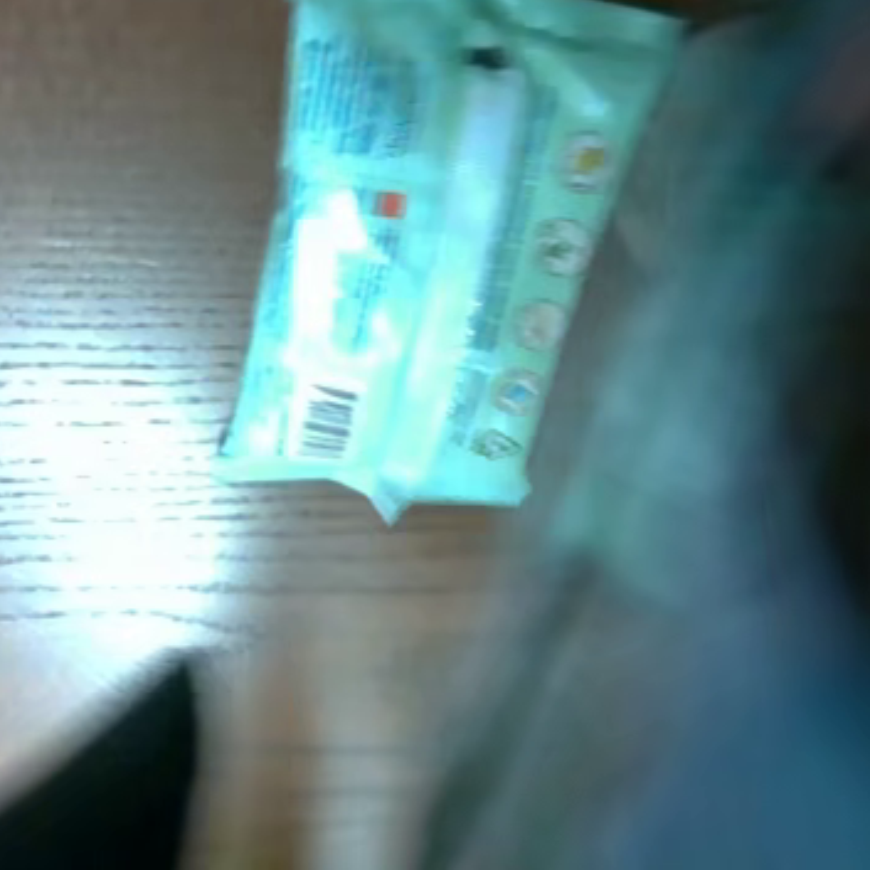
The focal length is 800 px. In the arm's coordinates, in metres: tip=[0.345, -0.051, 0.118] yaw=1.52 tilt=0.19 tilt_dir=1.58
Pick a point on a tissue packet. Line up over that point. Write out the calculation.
Tissue packet: at (471, 89)
Where the gripper would land: (358, 396)
Error right in the image ≈ 0.025 m
Error up in the image ≈ 0.066 m
Image right, in the arm's axes = (cos(yaw), sin(yaw)) = (cos(1.52), sin(1.52)) = (0.051, 0.999)
Image up, in the arm's axes = (-sin(yaw), cos(yaw)) = (-0.999, 0.051)
Move = error right × image right + error up × image up = 0.025 × (0.051, 0.999) + 0.066 × (-0.999, 0.051) = (-0.065, 0.028) m
Goal = tip + move = (0.345, -0.051) + (-0.065, 0.028) = (0.280, -0.023) m
Distance to move = √((-0.065)² + 0.028²) = 0.071 m
Lined up already (within 0.02 m)? 0.071 ≥ 0.02, so no
